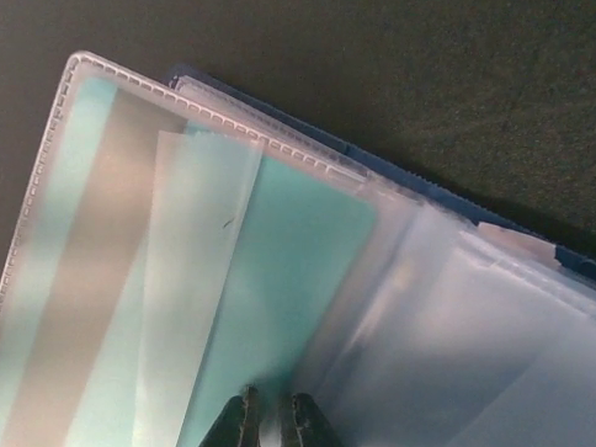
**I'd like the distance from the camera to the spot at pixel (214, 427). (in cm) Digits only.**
7.5

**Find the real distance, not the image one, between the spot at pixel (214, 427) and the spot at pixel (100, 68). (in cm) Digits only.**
6.3

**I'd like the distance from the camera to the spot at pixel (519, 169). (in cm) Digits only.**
8.1

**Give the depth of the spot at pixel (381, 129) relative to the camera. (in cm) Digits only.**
9.6

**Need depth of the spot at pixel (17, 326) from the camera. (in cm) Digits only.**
8.9

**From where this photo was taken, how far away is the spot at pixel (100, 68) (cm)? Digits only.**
8.2

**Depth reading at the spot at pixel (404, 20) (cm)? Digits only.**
9.5

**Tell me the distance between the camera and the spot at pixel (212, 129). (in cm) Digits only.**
8.3

